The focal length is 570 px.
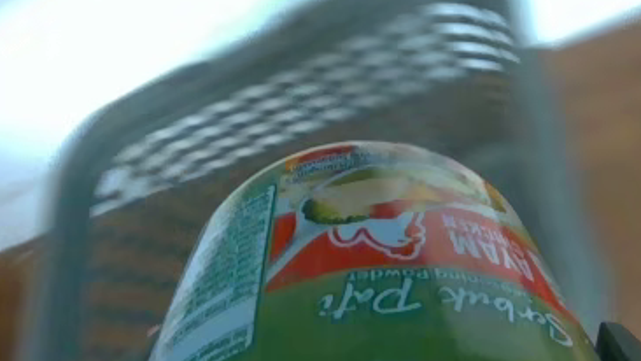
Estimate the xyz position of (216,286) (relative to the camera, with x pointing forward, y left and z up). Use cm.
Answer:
(7.8, 1.3, -1.4)

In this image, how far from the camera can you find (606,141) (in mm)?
534

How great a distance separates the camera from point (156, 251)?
1.910 ft

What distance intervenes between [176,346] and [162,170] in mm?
518

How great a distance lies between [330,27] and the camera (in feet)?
1.410

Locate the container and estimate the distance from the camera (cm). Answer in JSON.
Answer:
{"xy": [275, 113], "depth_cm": 51.8}

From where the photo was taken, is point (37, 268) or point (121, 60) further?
point (121, 60)

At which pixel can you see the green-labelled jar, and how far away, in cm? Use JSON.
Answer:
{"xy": [361, 279], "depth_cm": 6.6}

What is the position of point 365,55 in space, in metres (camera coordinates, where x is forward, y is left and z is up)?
(0.451, -0.037, 0.101)

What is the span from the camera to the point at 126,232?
1.829 feet

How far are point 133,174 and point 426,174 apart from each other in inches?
19.67

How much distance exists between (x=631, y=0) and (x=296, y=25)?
35.9 centimetres

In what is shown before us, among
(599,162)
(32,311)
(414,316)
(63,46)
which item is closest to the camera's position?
(414,316)

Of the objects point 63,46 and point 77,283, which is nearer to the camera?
point 77,283

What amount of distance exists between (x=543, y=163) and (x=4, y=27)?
531mm

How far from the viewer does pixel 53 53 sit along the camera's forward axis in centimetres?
61.5

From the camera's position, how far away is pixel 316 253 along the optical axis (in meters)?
0.072

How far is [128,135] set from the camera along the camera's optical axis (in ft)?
1.744

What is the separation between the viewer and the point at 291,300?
6.7 cm
